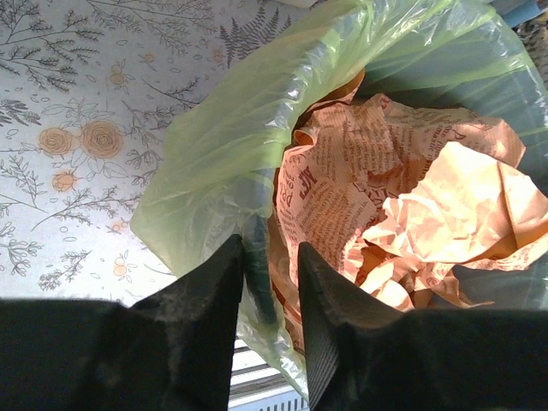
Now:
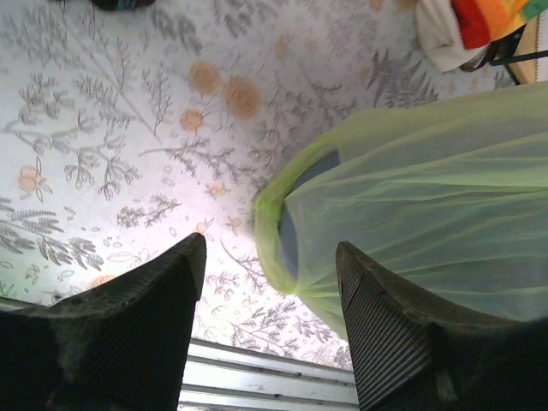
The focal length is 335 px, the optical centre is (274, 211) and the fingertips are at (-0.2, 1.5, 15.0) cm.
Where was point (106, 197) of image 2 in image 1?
[21, 274]
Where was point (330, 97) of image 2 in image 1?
[191, 95]
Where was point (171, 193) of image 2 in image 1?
[77, 246]
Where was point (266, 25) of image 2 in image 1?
[92, 64]
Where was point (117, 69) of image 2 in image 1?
out of view
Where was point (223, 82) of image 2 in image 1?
[76, 135]
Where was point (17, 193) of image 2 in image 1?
out of view
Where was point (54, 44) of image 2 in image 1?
out of view
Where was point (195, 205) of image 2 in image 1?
[104, 246]
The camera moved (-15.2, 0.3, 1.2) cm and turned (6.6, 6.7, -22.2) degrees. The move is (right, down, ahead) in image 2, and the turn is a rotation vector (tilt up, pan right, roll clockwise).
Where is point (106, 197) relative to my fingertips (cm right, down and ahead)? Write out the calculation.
In image 1: (21, 274)
Lens distortion: small
With the camera's turn undone = (21, 274) rotated by (-6.6, -6.7, 22.2) degrees = (-64, 201)
Shift in x = -64 - 106 = -170 px
Pixels from centre = -64 - 274 = -338 px
Depth = (focal length × move right - pixels from centre × move ahead) / shift = (335 × (-15.2) - (-338) × 1.2) / (-170) = (-5092 - (-405.6)) / (-170) = -4686.4 / (-170) = 27.6 cm
Right of the camera = (x - centre x) × depth / focal length = (106 - 274) × 27.6 / 335 = -13.8 cm
Down from the camera = (y - centre y) × depth / focal length = (197 - 211) × 27.6 / 335 = -1.2 cm
From the fingertips = (right, down, depth) - fingertips = (-13.8, -1.2, 27.6) - (-0.2, 1.5, 15.0) = (-13.6, -2.7, 12.6) cm
Would closing now pinch that exact spot? no
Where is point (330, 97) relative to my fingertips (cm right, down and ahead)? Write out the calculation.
In image 1: (191, 95)
Lens distortion: small
With the camera's turn undone = (191, 95) rotated by (-6.6, -6.7, 22.2) degrees = (196, 104)
Shift in x = 196 - 330 = -134 px
Pixels from centre = 196 - 274 = -78 px
Depth = (focal length × move right - pixels from centre × move ahead) / shift = (335 × (-15.2) - (-78) × 1.2) / (-134) = (-5092 - (-93.6)) / (-134) = -4998.4 / (-134) = 37.3 cm
Right of the camera = (x - centre x) × depth / focal length = (330 - 274) × 37.3 / 335 = 6.2 cm
Down from the camera = (y - centre y) × depth / focal length = (97 - 211) × 37.3 / 335 = -12.7 cm
From the fingertips = (right, down, depth) - fingertips = (6.2, -12.7, 37.3) - (-0.2, 1.5, 15.0) = (6.4, -14.2, 22.3) cm
Would closing now pinch that exact spot? no
